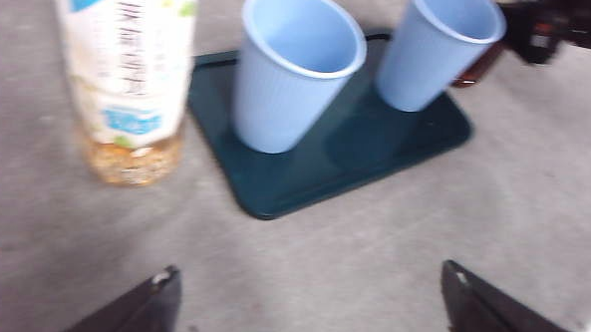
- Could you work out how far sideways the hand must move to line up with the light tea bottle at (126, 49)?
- 0.088 metres left
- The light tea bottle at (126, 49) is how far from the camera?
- ~0.213 metres
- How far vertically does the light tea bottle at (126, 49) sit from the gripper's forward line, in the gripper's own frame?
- 0.049 metres up
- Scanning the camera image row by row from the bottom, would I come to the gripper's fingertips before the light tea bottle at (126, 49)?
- yes
